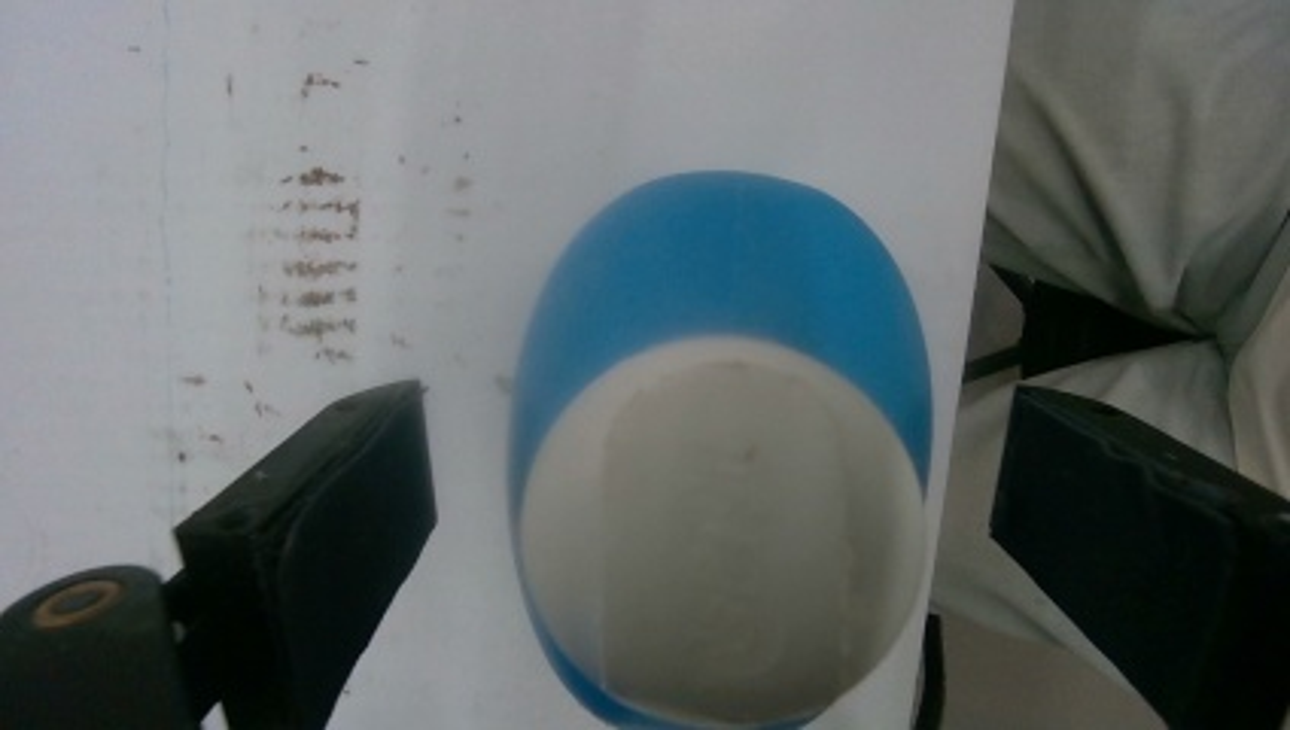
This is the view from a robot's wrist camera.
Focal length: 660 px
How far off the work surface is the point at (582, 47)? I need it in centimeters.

0.0 centimetres

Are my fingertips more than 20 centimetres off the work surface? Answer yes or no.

no

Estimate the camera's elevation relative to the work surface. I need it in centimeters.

24.0 centimetres

